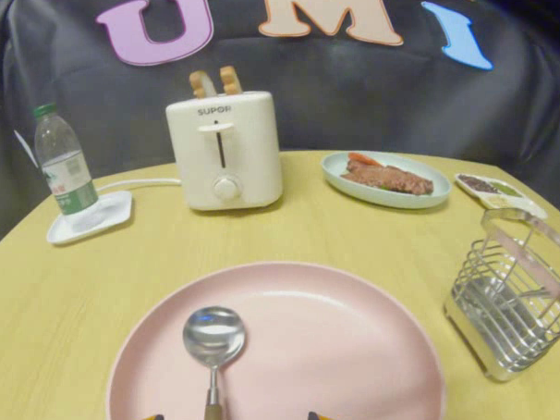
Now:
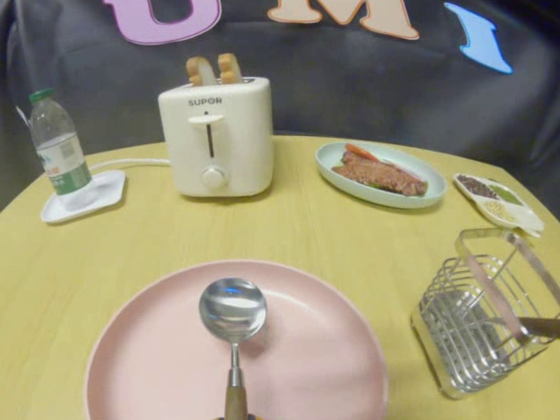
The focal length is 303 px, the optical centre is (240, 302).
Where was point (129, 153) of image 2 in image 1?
[134, 175]
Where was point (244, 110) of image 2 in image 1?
[252, 118]
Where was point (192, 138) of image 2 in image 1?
[203, 148]
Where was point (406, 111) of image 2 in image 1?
[398, 118]
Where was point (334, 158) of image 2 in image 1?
[339, 167]
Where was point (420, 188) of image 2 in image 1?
[428, 186]
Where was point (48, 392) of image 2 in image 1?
[63, 413]
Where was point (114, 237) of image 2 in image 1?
[126, 252]
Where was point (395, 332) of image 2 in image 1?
[433, 324]
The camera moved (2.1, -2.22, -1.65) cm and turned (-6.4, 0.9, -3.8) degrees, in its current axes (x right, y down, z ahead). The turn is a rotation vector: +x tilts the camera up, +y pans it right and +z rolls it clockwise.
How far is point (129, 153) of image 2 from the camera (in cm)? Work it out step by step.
In image 1: (134, 175)
Lens distortion: too large to triangulate
Depth ≈ 55.5 cm
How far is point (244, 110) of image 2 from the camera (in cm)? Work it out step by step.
In image 1: (252, 118)
Lens distortion: too large to triangulate
Depth ≈ 26.4 cm
